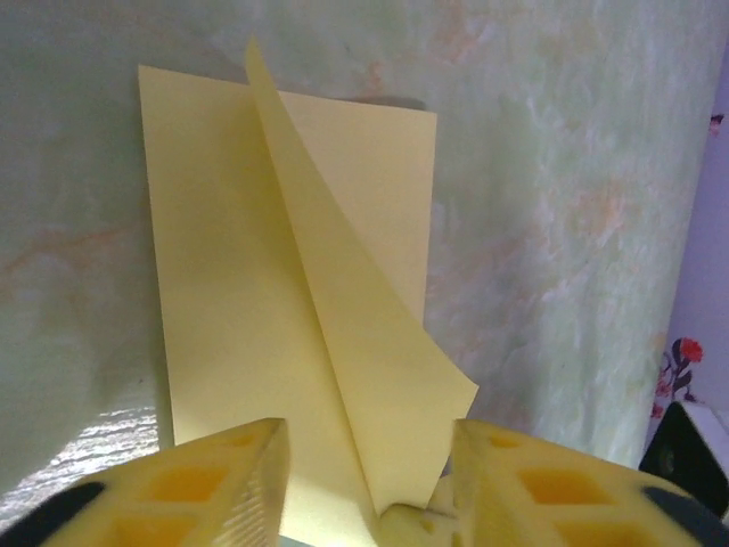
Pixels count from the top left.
<question>The surface at x=379, y=72 is further than the surface at x=199, y=238 by how much? Use cm. Round it.</question>
<answer>3 cm.</answer>
<question>Compute the depth of the surface at x=64, y=380 in camera coordinates. Use cm. Round it.</question>
<answer>9 cm.</answer>
<question>depth from camera for the surface at x=213, y=286
Use cm. Round it.</question>
<answer>11 cm.</answer>
<question>In the actual world, the surface at x=213, y=286 is how far from the surface at x=270, y=234? Use cm. Round it.</question>
<answer>2 cm.</answer>
<question>distance from camera to the surface at x=270, y=234? Use cm. Round it.</question>
<answer>12 cm.</answer>
<question>the surface at x=684, y=489 vs the surface at x=500, y=169, which is further away</question>
<answer>The surface at x=500, y=169.</answer>
